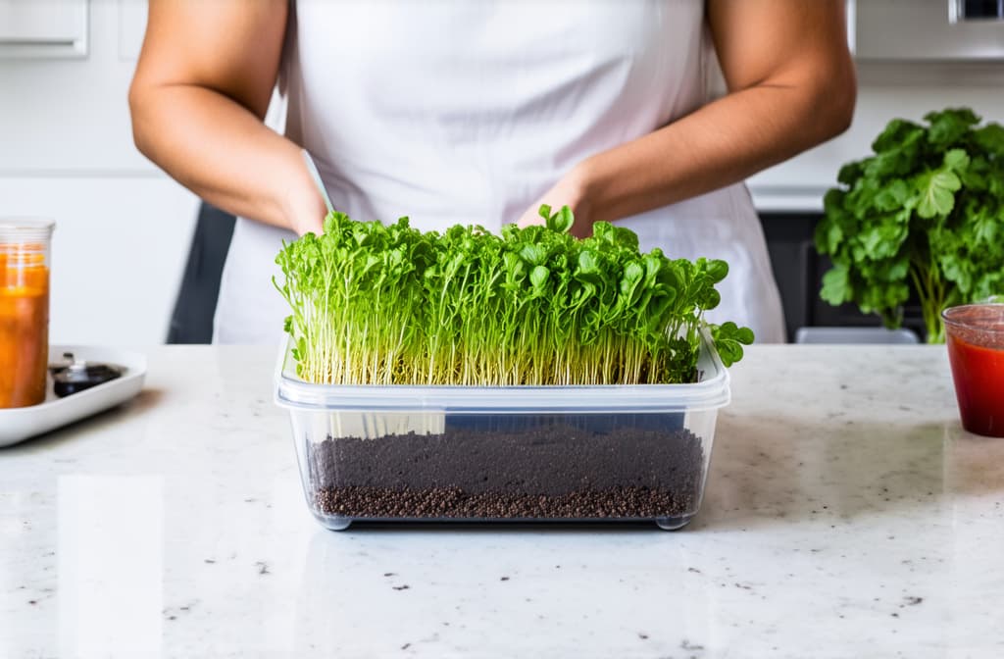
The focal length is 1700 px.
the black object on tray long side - 5.6 cm
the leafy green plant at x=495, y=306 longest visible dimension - 28.1 cm
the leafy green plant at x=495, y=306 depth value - 101.0 cm
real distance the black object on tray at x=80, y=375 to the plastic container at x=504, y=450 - 44.3 cm
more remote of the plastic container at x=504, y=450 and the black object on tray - the black object on tray
